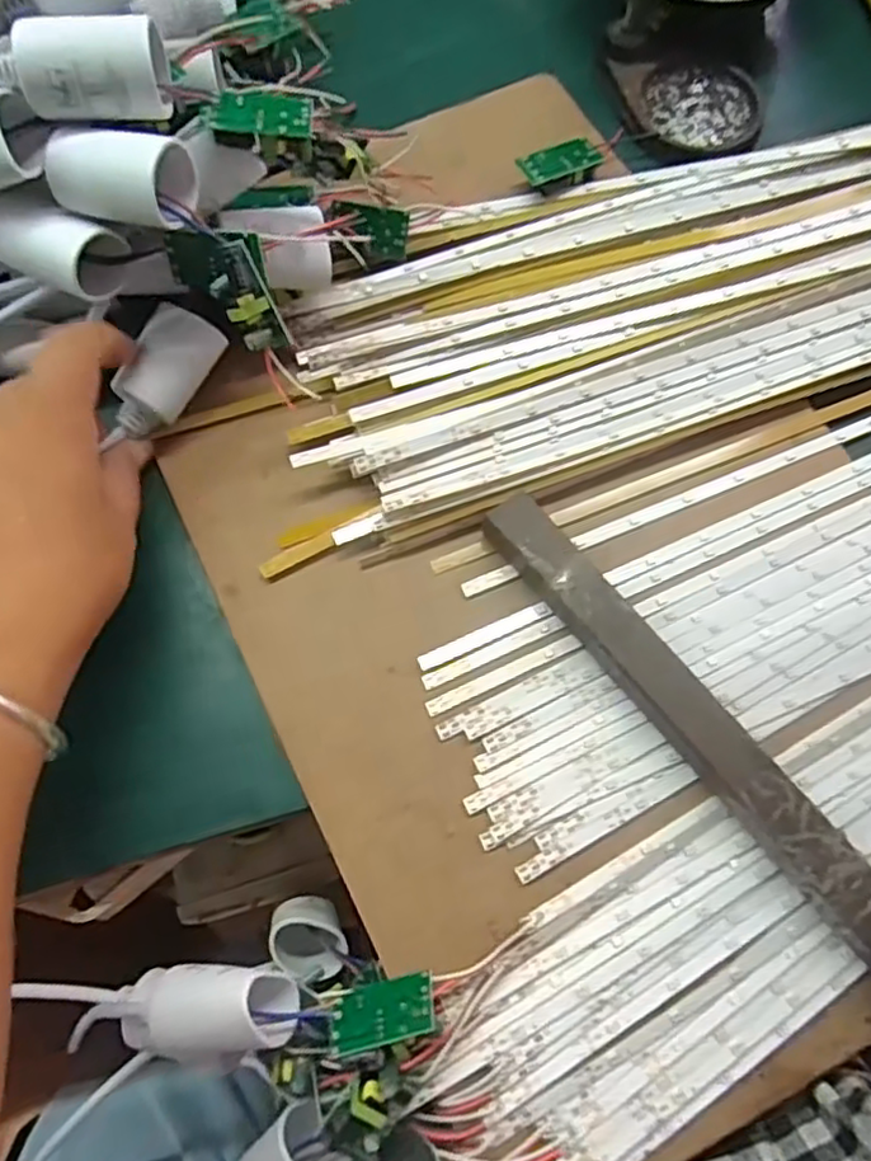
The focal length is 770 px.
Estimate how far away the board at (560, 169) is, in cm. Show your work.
Edge pixels: (525, 178), (602, 153)
Actual span ≈ 3.9 cm
Span in the image = sqrt((602 - 525)^2 + (178 - 153)^2) = 81 px
Depth = focal length * actual span / span in the image = 770 * 3.9 / 81 = 37.1 cm
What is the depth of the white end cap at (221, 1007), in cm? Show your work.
Edge pixels: (120, 1018), (296, 1018)
Actual span ≈ 6.0 cm
Span in the image = 296 - 120 = 176 px
Depth = focal length * actual span / span in the image = 770 * 6.0 / 176 = 26.2 cm
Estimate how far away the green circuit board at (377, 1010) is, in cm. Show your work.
Edge pixels: (330, 1029), (433, 998)
Actual span ≈ 3.5 cm
Span in the image = sqrt((433 - 330)^2 + (1029 - 998)^2) = 108 px
Depth = focal length * actual span / span in the image = 770 * 3.5 / 108 = 25.0 cm
